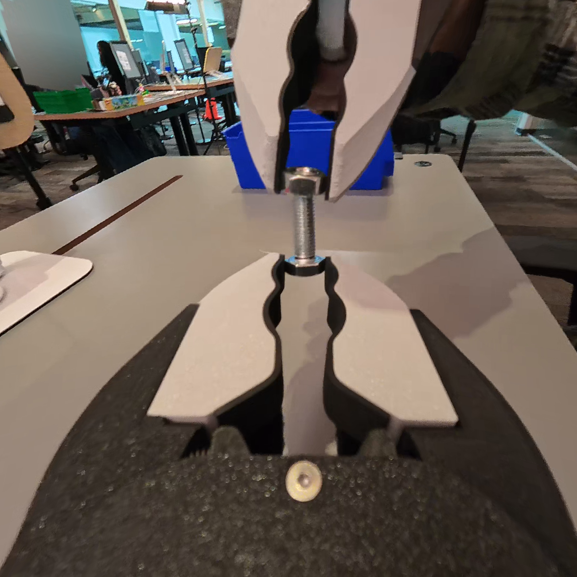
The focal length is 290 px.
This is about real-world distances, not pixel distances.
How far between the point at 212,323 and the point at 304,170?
0.065m

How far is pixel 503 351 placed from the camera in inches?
8.95

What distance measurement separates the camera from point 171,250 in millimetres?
407

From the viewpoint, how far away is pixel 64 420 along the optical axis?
0.747 feet

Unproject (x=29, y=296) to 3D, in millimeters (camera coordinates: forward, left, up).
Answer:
(349, 288, -8)

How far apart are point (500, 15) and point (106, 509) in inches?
10.84

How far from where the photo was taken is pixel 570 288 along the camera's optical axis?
1290 mm

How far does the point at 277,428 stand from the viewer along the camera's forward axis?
0.665 ft

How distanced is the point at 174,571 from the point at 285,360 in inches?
8.05

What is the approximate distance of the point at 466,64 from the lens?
181 millimetres

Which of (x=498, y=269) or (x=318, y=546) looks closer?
(x=318, y=546)

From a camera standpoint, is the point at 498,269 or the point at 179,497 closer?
the point at 179,497

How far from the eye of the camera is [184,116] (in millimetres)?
3149

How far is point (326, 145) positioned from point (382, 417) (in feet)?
1.604

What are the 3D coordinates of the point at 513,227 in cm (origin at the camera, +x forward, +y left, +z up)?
(172.5, -140.5, 37.8)

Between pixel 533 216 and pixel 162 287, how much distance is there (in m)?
2.348

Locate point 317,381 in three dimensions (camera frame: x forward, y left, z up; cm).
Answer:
(22.8, -2.3, -7.1)

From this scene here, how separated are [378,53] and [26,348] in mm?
360

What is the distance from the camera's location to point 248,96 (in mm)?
112

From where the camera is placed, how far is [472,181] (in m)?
2.357
